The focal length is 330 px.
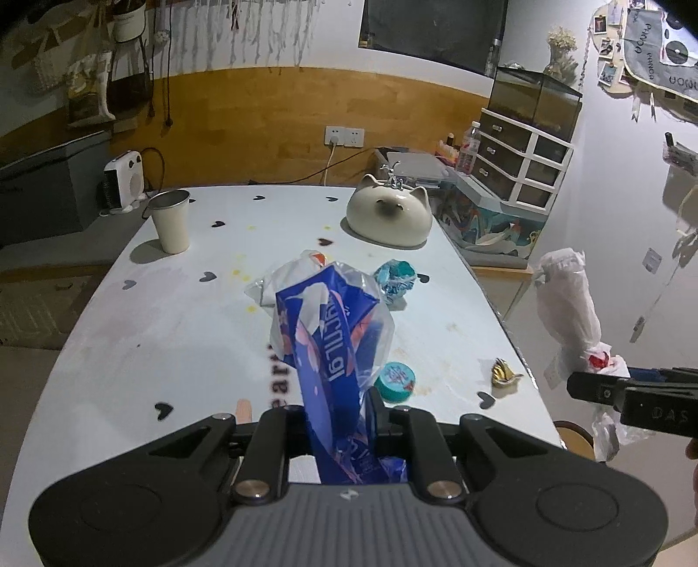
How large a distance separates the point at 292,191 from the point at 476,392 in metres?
0.657

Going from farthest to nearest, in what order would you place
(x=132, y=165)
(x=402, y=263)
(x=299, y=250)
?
(x=132, y=165) → (x=299, y=250) → (x=402, y=263)

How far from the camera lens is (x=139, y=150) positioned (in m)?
1.109

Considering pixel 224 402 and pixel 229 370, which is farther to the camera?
pixel 229 370

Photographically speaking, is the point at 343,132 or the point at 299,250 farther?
the point at 343,132

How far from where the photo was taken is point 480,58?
1051mm

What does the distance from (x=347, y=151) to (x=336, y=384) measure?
1.406m

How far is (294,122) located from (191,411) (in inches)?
49.66

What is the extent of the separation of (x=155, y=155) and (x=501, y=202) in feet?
4.716

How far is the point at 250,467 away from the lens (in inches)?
2.63

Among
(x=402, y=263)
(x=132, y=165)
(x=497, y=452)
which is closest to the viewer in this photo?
(x=497, y=452)

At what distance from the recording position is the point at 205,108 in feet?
3.497

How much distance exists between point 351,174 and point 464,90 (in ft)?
2.200

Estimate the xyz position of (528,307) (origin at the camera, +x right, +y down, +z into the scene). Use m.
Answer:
(0.710, -0.045, 1.154)

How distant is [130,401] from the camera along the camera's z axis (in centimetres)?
31.8

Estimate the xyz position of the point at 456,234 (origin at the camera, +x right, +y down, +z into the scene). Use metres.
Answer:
(0.392, -0.305, 1.111)

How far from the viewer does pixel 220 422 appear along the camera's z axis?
0.088m

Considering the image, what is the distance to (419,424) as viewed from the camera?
0.295ft

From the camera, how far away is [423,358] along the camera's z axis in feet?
1.391

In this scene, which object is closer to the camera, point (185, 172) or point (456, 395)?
point (456, 395)

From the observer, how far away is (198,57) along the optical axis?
0.903 metres

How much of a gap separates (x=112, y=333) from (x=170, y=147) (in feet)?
3.851

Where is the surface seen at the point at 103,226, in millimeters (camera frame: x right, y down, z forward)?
(-990, -371, 1001)
